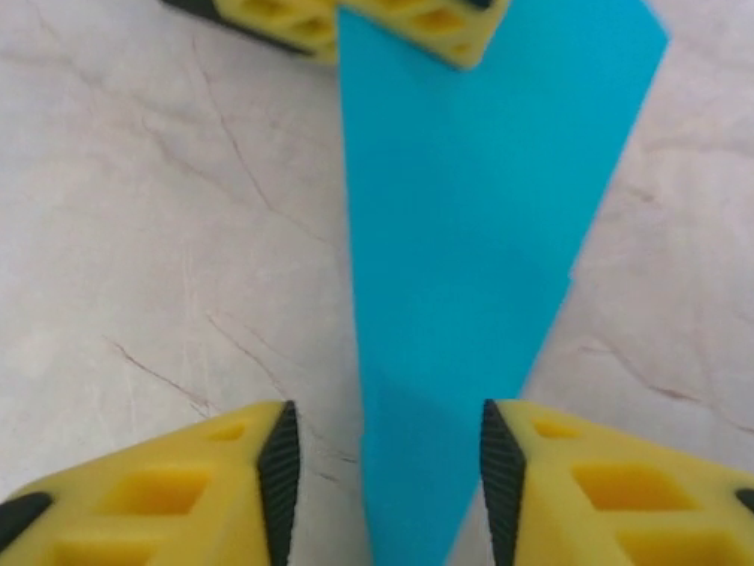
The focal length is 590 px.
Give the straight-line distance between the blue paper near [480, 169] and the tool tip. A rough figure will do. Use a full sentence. The distance separating the blue paper from the fingertips is 7 cm.
